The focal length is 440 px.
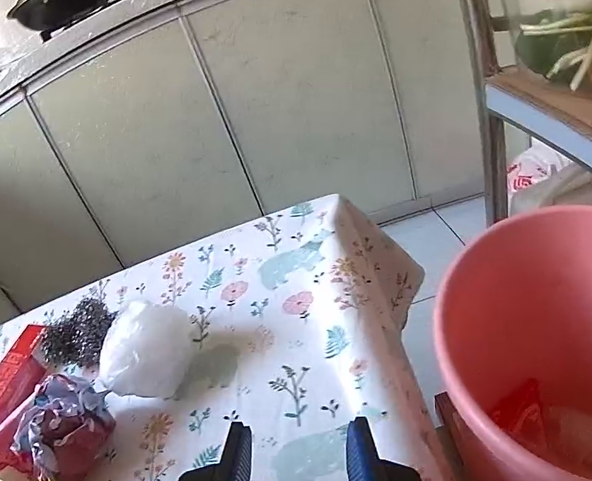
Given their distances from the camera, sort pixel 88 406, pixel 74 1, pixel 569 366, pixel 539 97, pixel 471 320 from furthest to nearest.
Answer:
pixel 74 1, pixel 539 97, pixel 569 366, pixel 471 320, pixel 88 406

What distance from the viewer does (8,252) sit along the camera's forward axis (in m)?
1.01

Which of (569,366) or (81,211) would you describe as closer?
(569,366)

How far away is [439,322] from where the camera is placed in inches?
9.09

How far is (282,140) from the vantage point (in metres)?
1.02

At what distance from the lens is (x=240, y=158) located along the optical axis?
1026 mm

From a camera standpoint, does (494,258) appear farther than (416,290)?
No

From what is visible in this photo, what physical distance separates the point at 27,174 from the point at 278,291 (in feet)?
3.00

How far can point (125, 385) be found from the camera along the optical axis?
23.8cm

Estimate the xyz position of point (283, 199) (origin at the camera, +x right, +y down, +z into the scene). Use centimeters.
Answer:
(-3.0, -10.5, 110.2)

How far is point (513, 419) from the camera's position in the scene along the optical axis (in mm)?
335

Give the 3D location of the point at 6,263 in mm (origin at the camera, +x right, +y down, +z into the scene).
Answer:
(-808, 28, 1026)

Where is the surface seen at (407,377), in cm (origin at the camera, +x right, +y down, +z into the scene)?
(6.3, 7.5, 22.9)

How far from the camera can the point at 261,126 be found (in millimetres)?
996

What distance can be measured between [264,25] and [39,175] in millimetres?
635

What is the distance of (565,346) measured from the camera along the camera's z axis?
334mm

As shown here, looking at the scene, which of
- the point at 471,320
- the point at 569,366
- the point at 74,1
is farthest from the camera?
the point at 74,1

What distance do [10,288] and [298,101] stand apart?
0.94 m

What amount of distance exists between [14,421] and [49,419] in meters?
0.05

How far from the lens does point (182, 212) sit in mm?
1071

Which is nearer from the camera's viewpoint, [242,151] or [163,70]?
[163,70]

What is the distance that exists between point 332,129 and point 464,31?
0.42 metres

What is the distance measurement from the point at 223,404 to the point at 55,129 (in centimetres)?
90.9
